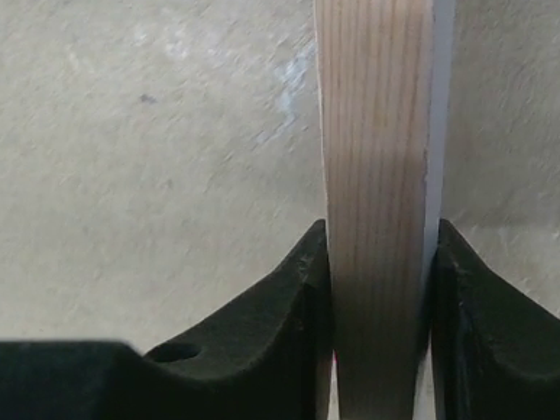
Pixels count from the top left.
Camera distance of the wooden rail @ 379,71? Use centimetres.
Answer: 8.5 cm
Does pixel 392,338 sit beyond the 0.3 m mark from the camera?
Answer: No
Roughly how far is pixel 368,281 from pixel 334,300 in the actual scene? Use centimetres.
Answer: 0.8 cm
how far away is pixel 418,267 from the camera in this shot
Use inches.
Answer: 4.1 in
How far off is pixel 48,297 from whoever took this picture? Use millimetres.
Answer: 208 mm
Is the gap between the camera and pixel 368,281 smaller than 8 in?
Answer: Yes
